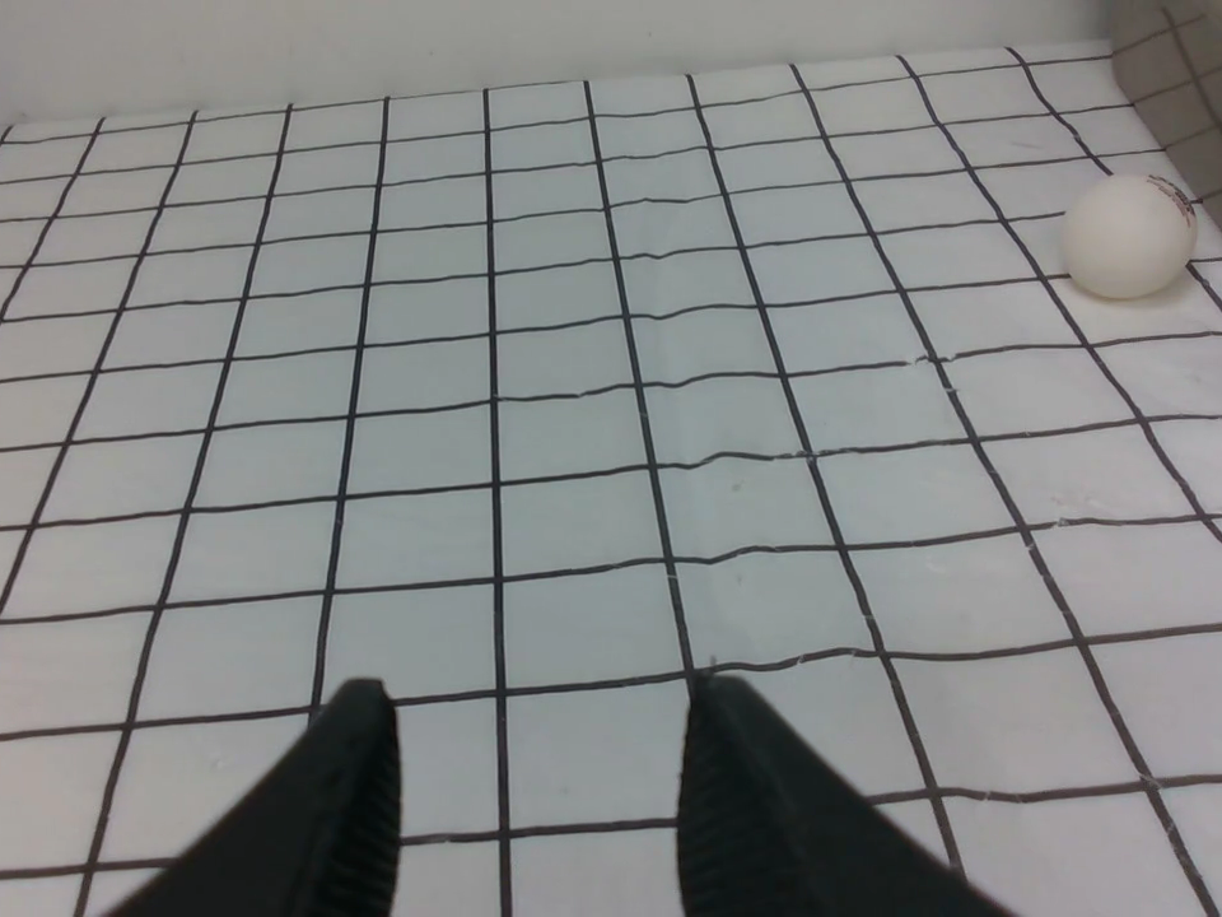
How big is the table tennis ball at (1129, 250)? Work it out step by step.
Physical span ≈ 3.9 cm
Edges: (1129, 175), (1129, 298)
Span in pixels = 298 − 175 = 123 px
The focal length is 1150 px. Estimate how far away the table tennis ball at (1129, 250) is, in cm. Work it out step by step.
Depth = focal length × physical span / span in pixels = 1150 × 3.9 / 123 = 36.5 cm
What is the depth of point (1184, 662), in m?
0.280
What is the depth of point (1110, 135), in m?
0.469
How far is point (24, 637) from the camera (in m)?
0.324
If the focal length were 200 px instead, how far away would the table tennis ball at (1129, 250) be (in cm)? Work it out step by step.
Depth = focal length × physical span / span in pixels = 200 × 3.9 / 123 = 6.3 cm
